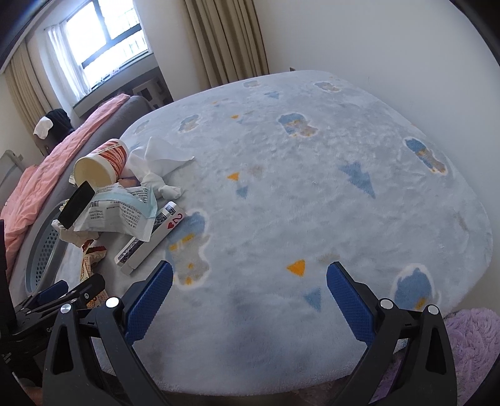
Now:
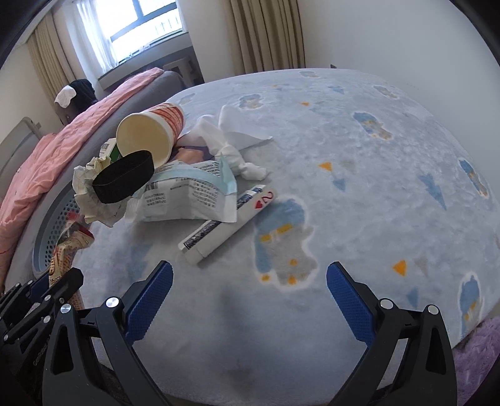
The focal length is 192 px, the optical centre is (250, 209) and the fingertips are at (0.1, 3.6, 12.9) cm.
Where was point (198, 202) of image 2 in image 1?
[125, 221]
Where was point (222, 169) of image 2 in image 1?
[150, 194]
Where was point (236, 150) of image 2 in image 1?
[157, 176]
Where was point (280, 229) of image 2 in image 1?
[184, 238]
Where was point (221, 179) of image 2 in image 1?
[148, 203]
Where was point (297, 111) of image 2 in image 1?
[224, 126]
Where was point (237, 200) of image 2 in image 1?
[154, 220]
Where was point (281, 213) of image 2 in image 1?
[187, 225]
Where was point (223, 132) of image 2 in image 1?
[147, 162]
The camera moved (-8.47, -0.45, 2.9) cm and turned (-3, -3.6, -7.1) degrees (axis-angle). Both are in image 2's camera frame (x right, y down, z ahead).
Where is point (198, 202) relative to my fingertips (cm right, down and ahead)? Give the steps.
Match in image 1: (125, 221)
Lens distortion: too large to triangulate
Depth by eye ~ 15.8 cm
Right of the camera = (x - centre x) * depth / focal length = (198 - 250) * 15.8 / 192 = -4.3 cm
Down from the camera = (y - centre y) * depth / focal length = (202 - 209) * 15.8 / 192 = -0.6 cm
From the fingertips = (right, down, depth) - fingertips = (-4.3, -0.6, 15.8) - (0.1, 3.6, 12.9) = (-4.4, -4.2, 2.9) cm
Between the fingers? no
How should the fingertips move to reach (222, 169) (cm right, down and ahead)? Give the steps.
Match in image 1: (150, 194)
Lens distortion: too large to triangulate
Depth by eye ~ 17.0 cm
Right of the camera = (x - centre x) * depth / focal length = (222 - 250) * 17.0 / 192 = -2.5 cm
Down from the camera = (y - centre y) * depth / focal length = (169 - 209) * 17.0 / 192 = -3.5 cm
From the fingertips = (right, down, depth) - fingertips = (-2.5, -3.5, 17.0) - (0.1, 3.6, 12.9) = (-2.6, -7.1, 4.1) cm
Between the fingers? no
